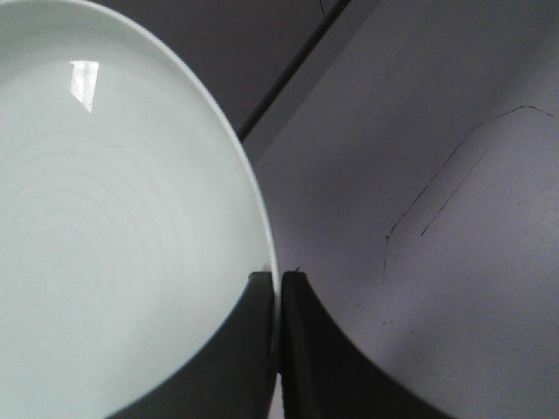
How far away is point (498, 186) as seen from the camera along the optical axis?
1.119 m

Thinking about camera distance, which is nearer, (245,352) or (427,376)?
(245,352)

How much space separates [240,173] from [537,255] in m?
1.183

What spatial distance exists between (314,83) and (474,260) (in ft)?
2.241

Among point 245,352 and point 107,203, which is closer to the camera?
point 245,352

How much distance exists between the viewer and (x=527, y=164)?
4.084ft

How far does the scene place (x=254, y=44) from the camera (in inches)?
48.55

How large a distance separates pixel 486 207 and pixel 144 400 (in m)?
1.154

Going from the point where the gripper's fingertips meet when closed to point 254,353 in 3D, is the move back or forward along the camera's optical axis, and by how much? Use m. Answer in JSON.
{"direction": "back", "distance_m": 0.044}

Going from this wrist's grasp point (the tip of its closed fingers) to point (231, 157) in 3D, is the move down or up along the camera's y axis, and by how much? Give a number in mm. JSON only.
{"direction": "up", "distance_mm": 42}

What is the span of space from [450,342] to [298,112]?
2.220 feet

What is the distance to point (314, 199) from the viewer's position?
0.998 metres

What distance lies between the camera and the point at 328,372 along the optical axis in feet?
0.234

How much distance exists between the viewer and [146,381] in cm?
14.4

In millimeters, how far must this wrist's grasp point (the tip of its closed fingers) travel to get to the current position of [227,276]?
24

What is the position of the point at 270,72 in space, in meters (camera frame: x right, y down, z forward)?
(-0.026, -0.388, 1.357)

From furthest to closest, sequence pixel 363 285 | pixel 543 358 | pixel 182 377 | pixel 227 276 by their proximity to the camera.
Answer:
pixel 363 285 > pixel 543 358 > pixel 227 276 > pixel 182 377

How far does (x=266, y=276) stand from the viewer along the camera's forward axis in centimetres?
11.1

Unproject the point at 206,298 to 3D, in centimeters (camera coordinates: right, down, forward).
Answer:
(-2.3, 3.3, 13.9)

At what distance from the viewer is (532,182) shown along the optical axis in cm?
122.5

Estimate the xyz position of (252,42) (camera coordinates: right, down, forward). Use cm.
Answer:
(-7.2, -43.6, 122.3)

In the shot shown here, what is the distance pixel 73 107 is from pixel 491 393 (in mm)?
970

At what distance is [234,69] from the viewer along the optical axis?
1.227 meters

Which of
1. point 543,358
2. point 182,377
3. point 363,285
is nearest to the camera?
point 182,377

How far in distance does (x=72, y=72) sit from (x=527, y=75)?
124.8cm

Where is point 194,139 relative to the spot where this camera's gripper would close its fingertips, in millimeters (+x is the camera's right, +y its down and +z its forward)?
(-27, -49, 20)

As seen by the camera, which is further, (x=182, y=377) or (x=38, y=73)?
(x=38, y=73)
